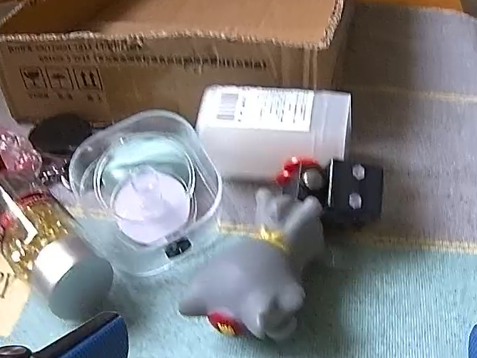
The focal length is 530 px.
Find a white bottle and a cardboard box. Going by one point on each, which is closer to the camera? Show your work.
White bottle: at (252, 131), depth ≈ 28.2 cm
Cardboard box: at (161, 16), depth ≈ 46.4 cm
Comparison: 28.2 < 46.4
Closer: white bottle
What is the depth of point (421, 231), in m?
0.30
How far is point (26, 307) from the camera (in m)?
0.26
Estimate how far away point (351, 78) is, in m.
0.42
